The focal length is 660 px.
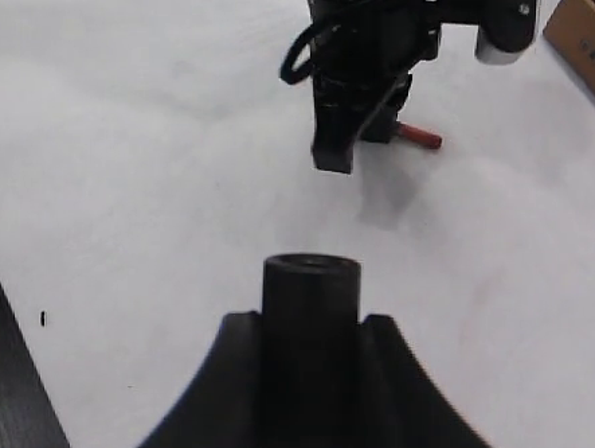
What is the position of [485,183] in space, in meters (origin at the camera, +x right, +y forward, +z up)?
(0.125, 0.436, 0.027)

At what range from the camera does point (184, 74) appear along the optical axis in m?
0.455

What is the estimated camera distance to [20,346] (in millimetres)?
374

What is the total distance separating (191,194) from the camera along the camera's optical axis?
1.375 feet

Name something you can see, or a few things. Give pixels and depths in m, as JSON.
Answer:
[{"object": "black cylindrical sleeve", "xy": [310, 377], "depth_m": 0.107}]

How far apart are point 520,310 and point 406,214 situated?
0.290 ft

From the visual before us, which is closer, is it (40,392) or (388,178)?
(40,392)

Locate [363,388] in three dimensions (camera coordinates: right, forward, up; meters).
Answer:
(0.009, 0.096, -0.023)

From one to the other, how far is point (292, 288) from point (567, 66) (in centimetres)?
43.9

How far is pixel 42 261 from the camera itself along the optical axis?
39.6cm

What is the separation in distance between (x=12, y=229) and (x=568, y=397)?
33.8 cm

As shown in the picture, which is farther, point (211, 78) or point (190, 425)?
point (211, 78)

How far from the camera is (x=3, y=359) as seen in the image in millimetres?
371

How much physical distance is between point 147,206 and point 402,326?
0.563ft

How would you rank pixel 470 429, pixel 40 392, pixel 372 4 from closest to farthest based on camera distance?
pixel 470 429
pixel 372 4
pixel 40 392

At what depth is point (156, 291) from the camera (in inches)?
15.48

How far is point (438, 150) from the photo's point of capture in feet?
1.456

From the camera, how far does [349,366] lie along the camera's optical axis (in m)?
0.110
